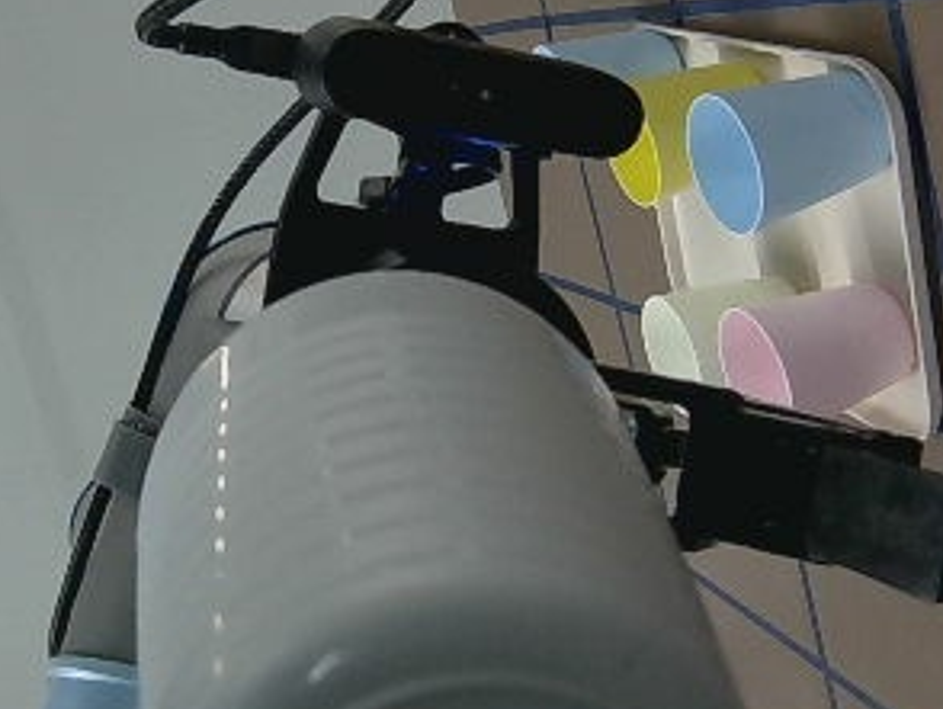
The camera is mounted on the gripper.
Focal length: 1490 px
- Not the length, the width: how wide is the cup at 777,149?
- roughly 6.3 centimetres
